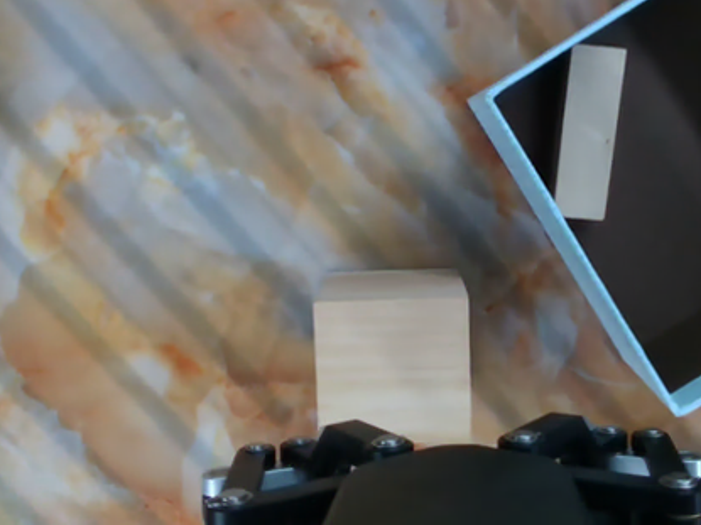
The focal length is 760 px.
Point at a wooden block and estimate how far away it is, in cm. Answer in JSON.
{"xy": [392, 314], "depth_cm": 29.1}
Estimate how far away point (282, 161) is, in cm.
33.8
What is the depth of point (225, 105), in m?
0.33
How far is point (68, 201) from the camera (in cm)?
33.4
